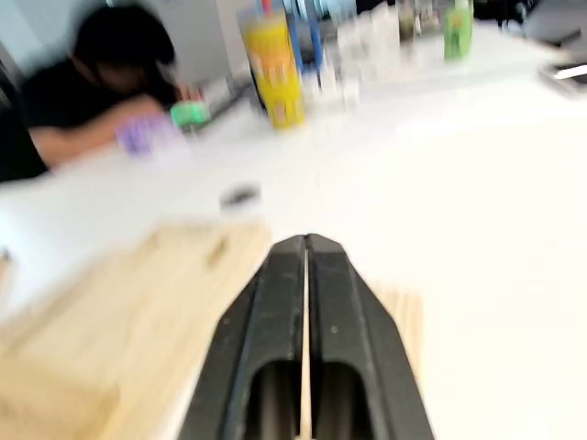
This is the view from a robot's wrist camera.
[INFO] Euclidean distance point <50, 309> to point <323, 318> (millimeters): 275
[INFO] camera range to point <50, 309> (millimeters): 231
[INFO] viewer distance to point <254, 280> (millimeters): 69
